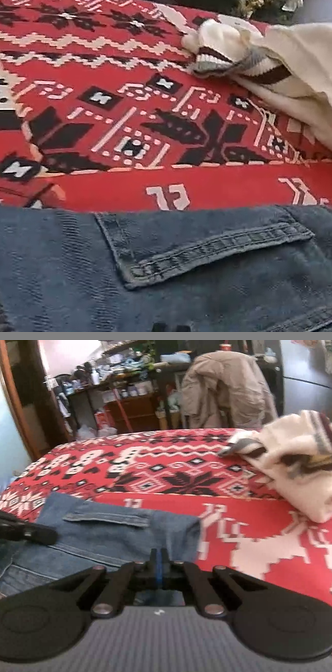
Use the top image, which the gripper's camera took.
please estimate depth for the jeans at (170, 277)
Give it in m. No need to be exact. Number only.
0.19

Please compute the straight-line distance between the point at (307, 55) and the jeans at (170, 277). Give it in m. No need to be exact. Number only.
0.32

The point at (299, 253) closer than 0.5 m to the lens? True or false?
true

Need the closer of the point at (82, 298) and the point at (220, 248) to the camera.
point at (82, 298)

